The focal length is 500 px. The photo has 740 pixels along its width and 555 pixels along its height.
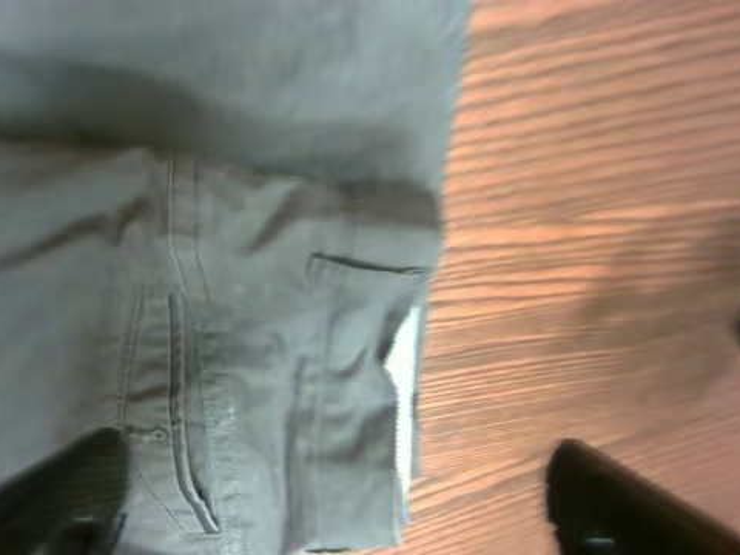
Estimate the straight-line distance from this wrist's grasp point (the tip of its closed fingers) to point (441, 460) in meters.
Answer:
0.244

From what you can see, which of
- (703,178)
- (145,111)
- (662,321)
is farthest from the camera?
(662,321)

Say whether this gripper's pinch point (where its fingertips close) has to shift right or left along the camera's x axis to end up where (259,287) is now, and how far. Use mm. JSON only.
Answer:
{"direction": "left", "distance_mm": 47}

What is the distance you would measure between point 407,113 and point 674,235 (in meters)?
0.182

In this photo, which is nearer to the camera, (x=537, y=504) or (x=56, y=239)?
(x=56, y=239)

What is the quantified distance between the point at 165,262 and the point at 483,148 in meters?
0.161

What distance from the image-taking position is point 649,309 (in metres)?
0.319

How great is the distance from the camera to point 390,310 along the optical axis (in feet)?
0.871

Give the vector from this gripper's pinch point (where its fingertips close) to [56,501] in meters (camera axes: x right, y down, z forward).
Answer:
(-0.038, -0.002, -0.027)

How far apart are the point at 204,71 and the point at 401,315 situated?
5.91 inches

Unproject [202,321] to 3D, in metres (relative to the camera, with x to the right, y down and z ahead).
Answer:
(-0.081, 0.021, 0.238)

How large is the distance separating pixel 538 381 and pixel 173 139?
0.249 m

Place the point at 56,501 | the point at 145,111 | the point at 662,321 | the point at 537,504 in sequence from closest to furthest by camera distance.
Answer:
1. the point at 56,501
2. the point at 145,111
3. the point at 662,321
4. the point at 537,504

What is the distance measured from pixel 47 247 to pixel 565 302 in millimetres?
271

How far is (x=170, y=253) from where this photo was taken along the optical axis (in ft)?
0.737

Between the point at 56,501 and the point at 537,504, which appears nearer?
the point at 56,501

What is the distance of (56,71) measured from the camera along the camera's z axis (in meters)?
0.187

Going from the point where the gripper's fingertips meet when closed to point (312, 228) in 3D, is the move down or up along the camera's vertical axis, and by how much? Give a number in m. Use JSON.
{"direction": "up", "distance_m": 0.057}

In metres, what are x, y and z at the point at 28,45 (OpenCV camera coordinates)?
(-0.130, -0.089, 0.182)

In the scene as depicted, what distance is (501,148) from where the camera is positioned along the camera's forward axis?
0.252 metres

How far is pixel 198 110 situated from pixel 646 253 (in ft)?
0.850

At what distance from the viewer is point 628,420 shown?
0.352 meters

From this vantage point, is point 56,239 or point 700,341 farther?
point 700,341

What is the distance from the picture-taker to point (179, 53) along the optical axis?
7.77 inches

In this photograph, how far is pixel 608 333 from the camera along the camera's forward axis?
0.317 meters

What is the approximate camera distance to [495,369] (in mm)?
303

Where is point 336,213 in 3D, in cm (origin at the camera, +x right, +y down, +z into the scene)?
(-1.6, -3.1, 24.0)
